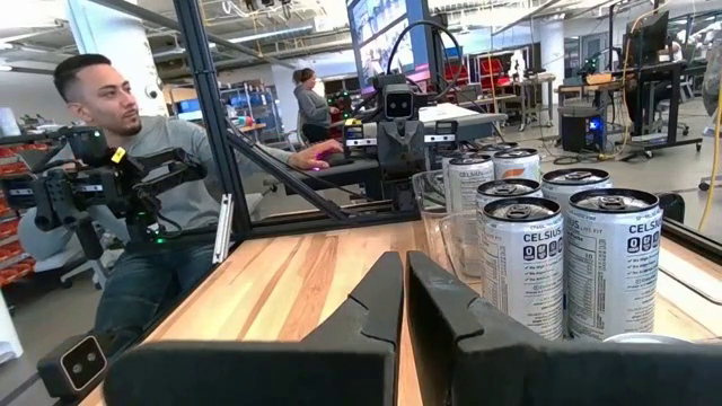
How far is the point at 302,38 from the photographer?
14.997ft

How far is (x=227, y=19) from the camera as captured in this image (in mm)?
4459

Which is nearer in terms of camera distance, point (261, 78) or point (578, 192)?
point (578, 192)

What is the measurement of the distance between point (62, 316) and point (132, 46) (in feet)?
8.997

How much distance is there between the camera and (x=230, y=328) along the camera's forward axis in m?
0.465

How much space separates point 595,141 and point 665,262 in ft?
15.277

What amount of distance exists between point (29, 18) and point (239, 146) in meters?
4.865

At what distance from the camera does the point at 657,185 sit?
10.339 feet

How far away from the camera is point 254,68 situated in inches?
183.46

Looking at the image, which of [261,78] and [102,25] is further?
[261,78]

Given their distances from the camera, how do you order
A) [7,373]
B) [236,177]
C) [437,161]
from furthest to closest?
[7,373] > [236,177] > [437,161]

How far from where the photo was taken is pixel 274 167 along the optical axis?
741 millimetres

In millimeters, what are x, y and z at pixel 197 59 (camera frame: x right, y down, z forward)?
(-330, -290, 718)

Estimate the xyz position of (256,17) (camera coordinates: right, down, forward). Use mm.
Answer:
(-1332, -2306, 4452)

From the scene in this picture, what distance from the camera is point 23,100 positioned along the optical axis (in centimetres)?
400.6

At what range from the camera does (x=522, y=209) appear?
0.888 ft

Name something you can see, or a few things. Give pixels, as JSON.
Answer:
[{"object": "seated person", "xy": [183, 210]}]

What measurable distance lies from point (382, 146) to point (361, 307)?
520 millimetres
